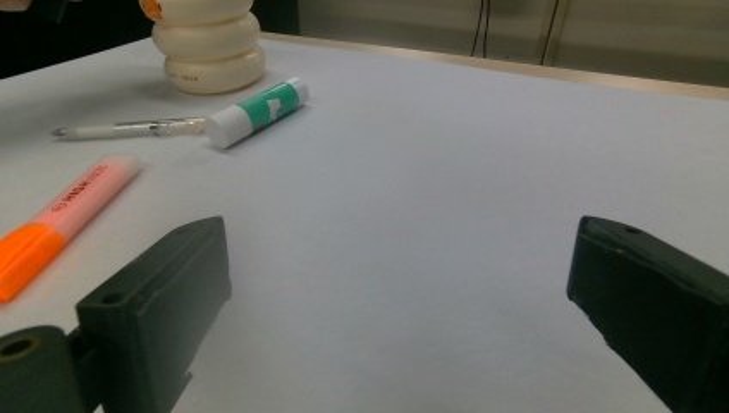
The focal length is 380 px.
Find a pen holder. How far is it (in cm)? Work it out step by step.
Location: (205, 30)
Endpoints: (157, 47), (258, 47)
Size in pixels = 258 - 157 = 101 px
Real size ~ 9.3 cm
Distance = focal length * real size / size in pixels = 380 * 9.3 / 101 = 35.0 cm
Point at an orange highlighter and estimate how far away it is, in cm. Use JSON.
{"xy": [36, 241], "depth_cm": 19.1}
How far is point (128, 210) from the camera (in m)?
0.229
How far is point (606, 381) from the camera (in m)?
0.136
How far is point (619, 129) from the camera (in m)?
0.282
